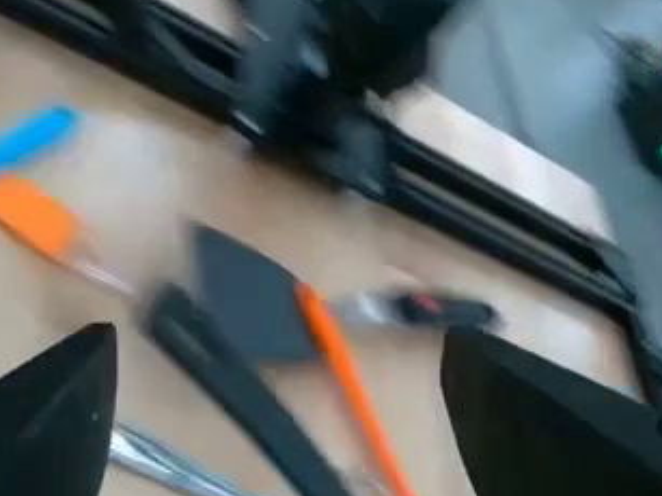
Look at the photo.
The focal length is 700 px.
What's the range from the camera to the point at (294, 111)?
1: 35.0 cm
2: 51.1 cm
2: 51.1 cm

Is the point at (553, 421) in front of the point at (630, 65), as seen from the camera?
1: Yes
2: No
1: Yes

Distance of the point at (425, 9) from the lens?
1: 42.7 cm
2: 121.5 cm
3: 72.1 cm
1: 42.7 cm

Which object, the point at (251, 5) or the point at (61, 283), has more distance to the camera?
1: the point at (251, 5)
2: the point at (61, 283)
1: the point at (251, 5)

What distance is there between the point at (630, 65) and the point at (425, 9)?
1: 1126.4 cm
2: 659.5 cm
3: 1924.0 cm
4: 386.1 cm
4: 386.1 cm

